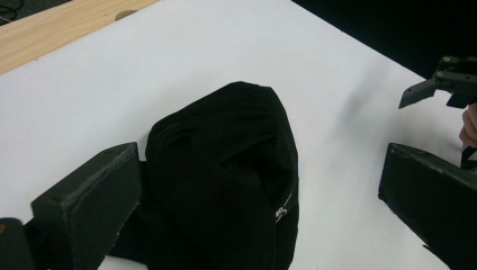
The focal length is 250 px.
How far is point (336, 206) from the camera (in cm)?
26.9
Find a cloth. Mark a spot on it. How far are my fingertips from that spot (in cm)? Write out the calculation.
Where the fingertips would meet: pixel (259, 151), depth ≈ 11.4 cm
Cloth: pixel (214, 218), depth ≈ 17.2 cm
Forward = object depth - fingertip depth = 17.2 - 11.4 = 5.8 cm
Right of the fingertips ≈ -2.7 cm
Down from the fingertips ≈ 5.2 cm
Total distance = √(forward² + right² + down²) = √(5.8² + (-2.7)² + 5.2²) = 8.2 cm
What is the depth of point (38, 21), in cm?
33.2
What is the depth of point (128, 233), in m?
0.199
